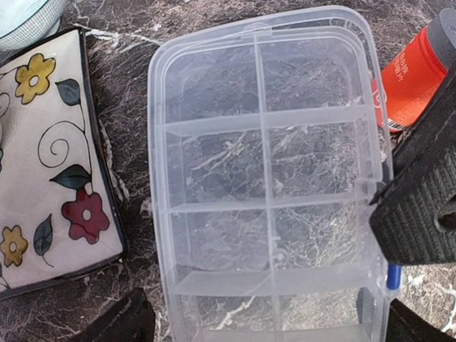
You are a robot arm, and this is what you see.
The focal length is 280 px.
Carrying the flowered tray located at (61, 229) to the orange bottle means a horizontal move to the right in the frame.
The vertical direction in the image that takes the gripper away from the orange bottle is down.
